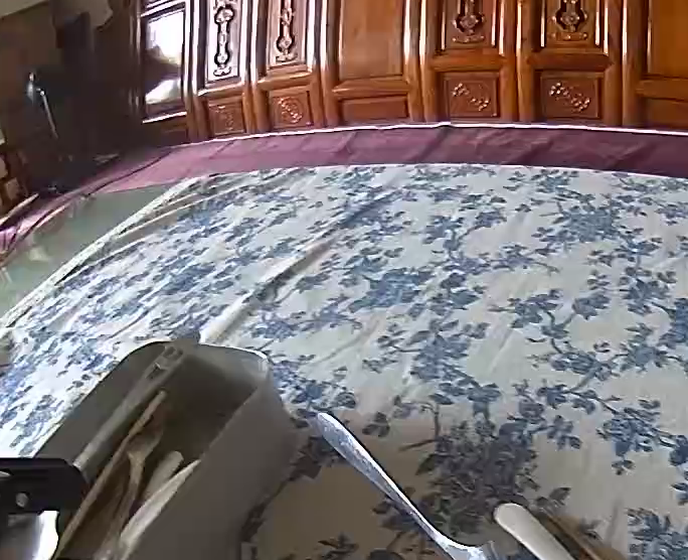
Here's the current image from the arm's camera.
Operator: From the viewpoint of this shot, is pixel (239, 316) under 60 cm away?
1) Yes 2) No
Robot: 1
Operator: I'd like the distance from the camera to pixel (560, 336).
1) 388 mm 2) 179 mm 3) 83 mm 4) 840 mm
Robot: 1
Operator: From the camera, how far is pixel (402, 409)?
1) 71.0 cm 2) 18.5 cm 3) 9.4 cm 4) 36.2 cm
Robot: 4
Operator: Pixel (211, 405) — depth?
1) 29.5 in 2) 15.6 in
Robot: 2
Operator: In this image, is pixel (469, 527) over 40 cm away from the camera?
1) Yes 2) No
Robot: 2
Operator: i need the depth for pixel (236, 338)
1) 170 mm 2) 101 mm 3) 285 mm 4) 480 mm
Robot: 4
